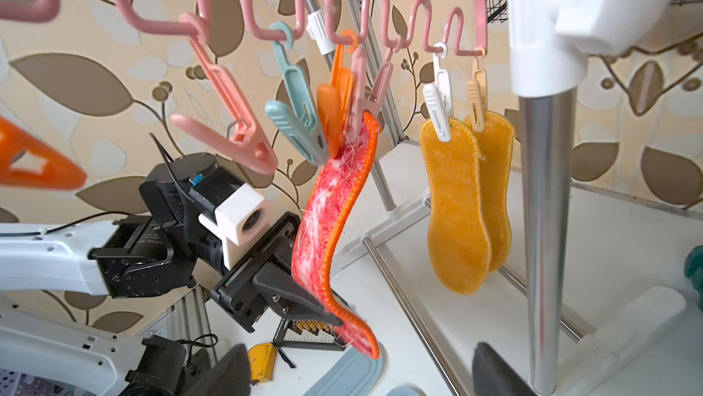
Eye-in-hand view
Operator: Determine the left-right offset of the teal clip at 317,151 from the fingertips. Give it in cm. Tell me briefly.
Robot: Around 2.8 centimetres left.
Operator: In the wrist camera, up or down from the end effector centerline, how far is the orange clip at 336,108? Give it in cm. Answer in a sentence.
Robot: Nudge it 5.9 centimetres up.
Operator: Quick check: fingertips to the teal clip at 317,151, along the approach axis, how far? Give it in cm. Tell me briefly.
Robot: About 11.4 centimetres.
Operator: Find the left/right offset of the orange clip at 336,108 relative to the tips of the gripper. Give it in cm. Tell me briefly.
Robot: Maybe 1.6 centimetres left.
Operator: Would the jaws have to travel up or down in the wrist-cam image to be aimed directly at the teal clip at 317,151? Tell me briefly.
Robot: Up, as the camera sees it.
